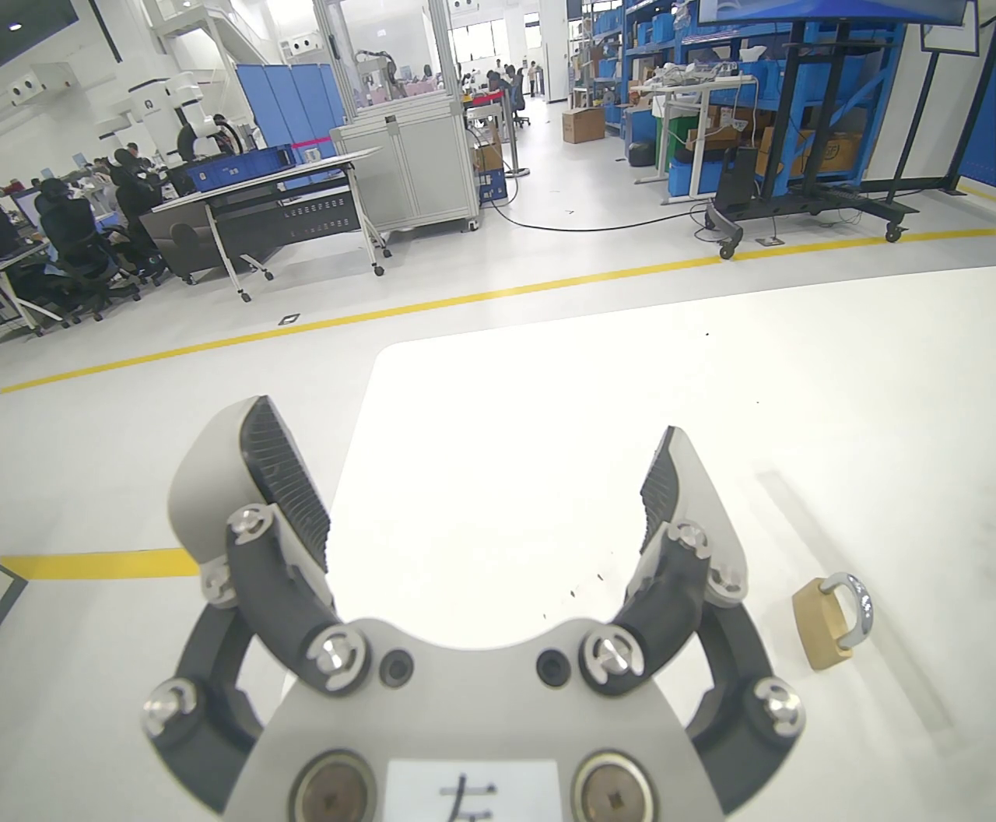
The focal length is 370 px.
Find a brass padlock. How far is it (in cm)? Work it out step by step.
Position in the image: (821, 623)
Edge pixels: (822, 578), (848, 657)
Apparent size = √((848 - 822)² + (657 - 578)²) = 83 px
Actual size ≈ 4.2 cm
Depth = focal length · actual size / apparent size = 370 · 4.2 / 83 = 18.7 cm
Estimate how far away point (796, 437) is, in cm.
31.6
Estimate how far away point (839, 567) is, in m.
0.240
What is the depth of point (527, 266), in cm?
227.2
